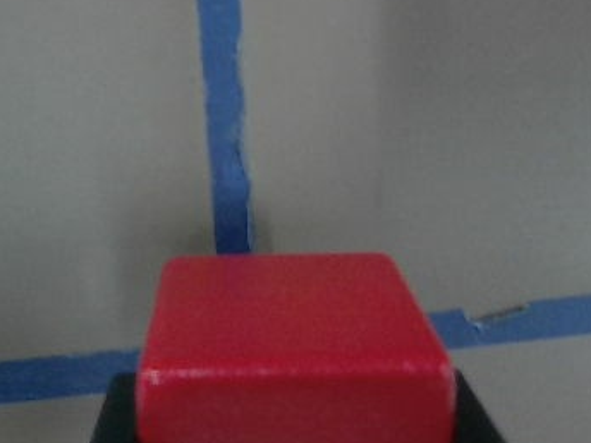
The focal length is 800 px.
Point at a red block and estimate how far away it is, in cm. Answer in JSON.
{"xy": [294, 390], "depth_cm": 12.6}
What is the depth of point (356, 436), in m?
0.13
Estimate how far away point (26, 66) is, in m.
0.18
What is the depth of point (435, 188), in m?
0.19
